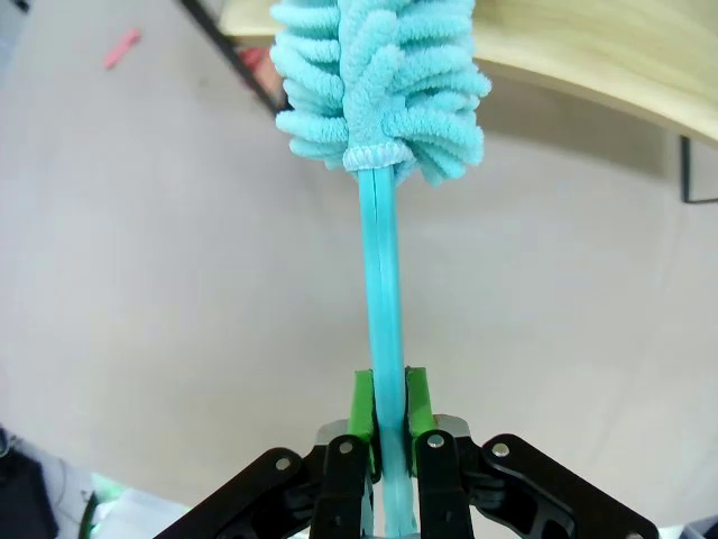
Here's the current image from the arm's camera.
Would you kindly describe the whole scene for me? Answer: A black gripper with green pads is holding a light blue duster upright by its handle, with the fluffy head at the top of the view. Behind it is a plain, pale greyish surface, with part of a light wooden surface at the top right. A small pink object lies near the top left, and some dark and white items are partly visible along the bottom edge.
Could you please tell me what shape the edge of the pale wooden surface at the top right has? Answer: A smooth curve
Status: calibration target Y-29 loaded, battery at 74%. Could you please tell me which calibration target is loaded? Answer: Y-29
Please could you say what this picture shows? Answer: The picture shows a robotic-style gripper holding a light blue fluffy duster in front of a pale surface.
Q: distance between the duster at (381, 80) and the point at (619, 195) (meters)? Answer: 0.322 meters
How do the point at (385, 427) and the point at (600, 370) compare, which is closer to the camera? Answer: the point at (385, 427)
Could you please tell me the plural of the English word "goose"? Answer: Geese
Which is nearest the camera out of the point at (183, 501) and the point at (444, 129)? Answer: the point at (444, 129)
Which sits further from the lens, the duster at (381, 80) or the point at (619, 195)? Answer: the point at (619, 195)
